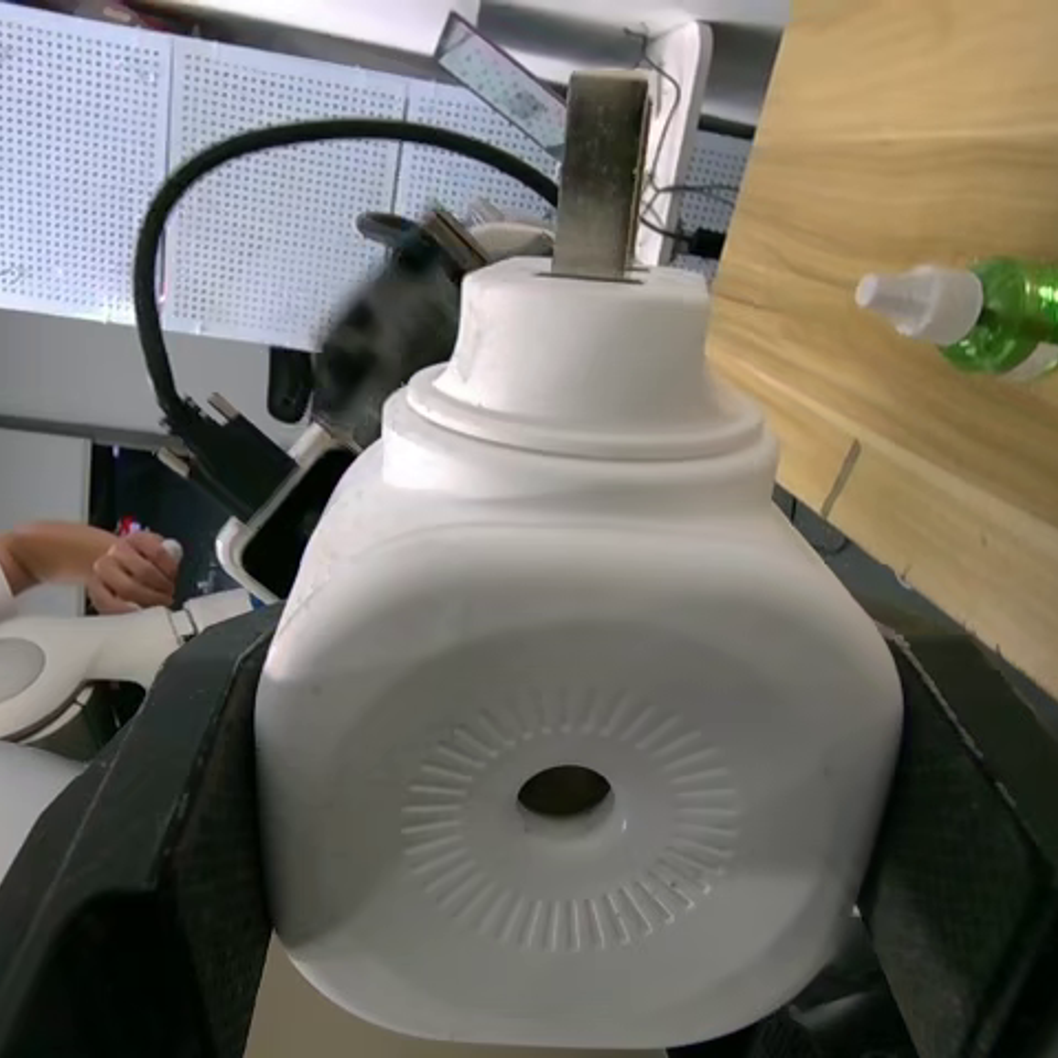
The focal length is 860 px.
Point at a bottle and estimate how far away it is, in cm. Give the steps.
Position in the image: (1003, 318)
Opposite edges: (960, 367), (977, 263)
Apparent span = sqrt((977 - 960)**2 + (367 - 263)**2) = 105 px
True span ~ 4.0 cm
Distance from the camera = focal length * true span / apparent span = 860 * 4.0 / 105 = 32.8 cm
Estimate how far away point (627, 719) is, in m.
0.071
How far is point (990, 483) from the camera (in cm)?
35.4
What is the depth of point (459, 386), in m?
0.074
